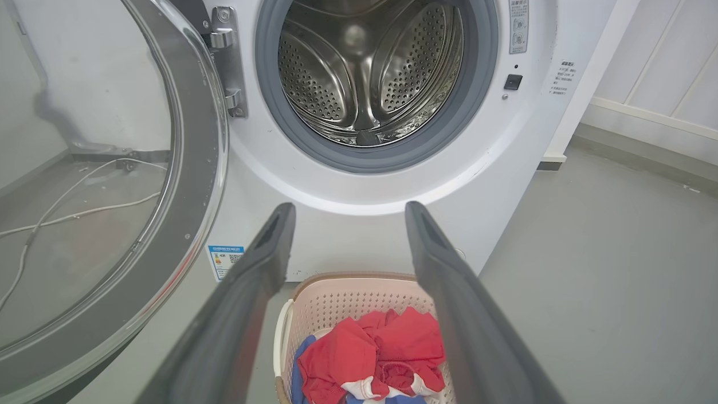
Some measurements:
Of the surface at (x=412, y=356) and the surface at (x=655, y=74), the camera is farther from the surface at (x=655, y=74).
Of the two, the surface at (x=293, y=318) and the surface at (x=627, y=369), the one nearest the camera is the surface at (x=293, y=318).
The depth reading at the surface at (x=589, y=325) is 65.5 centimeters.
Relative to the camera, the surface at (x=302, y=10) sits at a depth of 64.4 centimeters.
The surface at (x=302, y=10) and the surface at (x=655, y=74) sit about 171.9 centimeters from each other.
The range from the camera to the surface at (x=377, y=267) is 62.9 centimeters.
